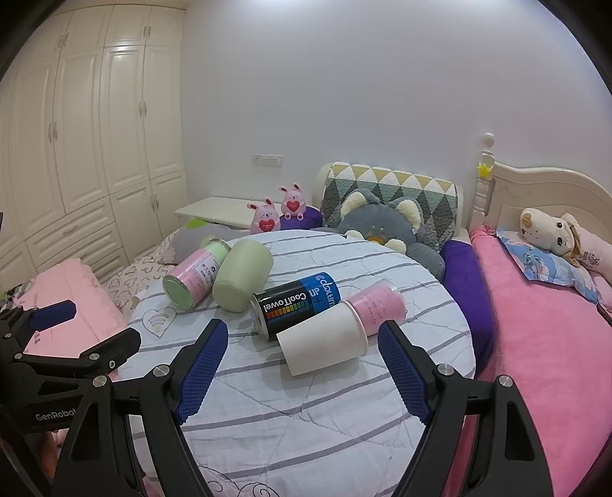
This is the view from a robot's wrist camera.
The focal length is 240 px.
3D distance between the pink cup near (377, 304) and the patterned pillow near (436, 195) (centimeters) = 91.2
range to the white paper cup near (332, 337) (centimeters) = 23.5
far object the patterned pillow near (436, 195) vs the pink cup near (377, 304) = patterned pillow
